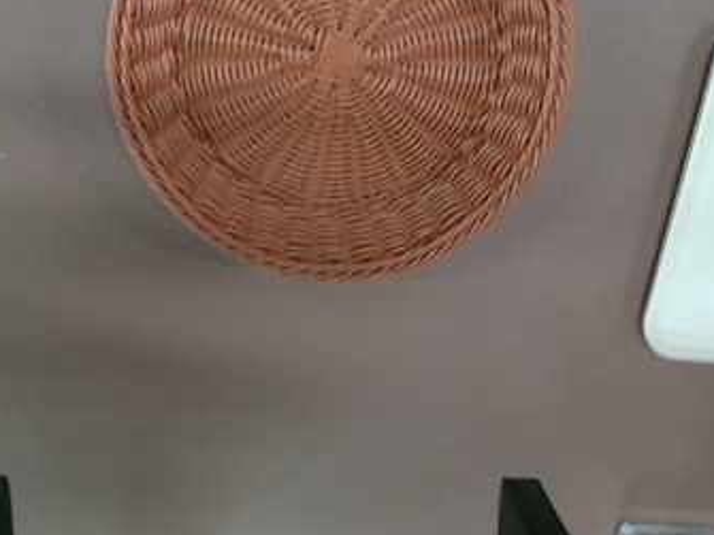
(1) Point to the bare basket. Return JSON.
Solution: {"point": [337, 43]}
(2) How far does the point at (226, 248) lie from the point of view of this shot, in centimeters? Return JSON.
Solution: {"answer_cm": 55.3}
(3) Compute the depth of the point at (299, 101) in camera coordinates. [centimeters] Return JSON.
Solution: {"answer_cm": 56.2}
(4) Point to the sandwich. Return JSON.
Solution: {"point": null}
